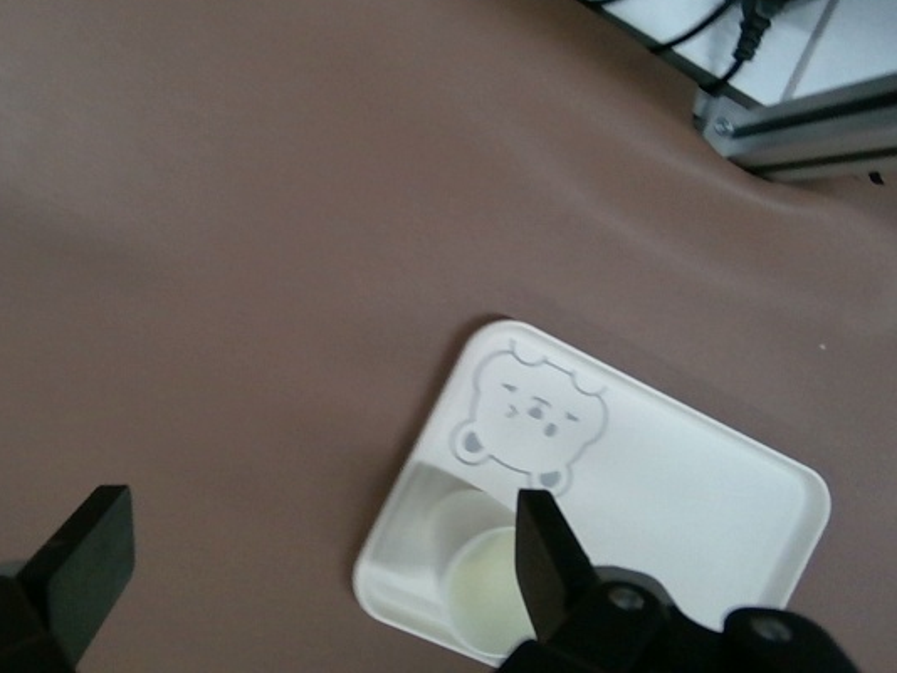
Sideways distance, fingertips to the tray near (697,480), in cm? Right by 25.0cm.
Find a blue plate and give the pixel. Not found.
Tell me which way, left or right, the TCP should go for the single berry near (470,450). Not in the image.
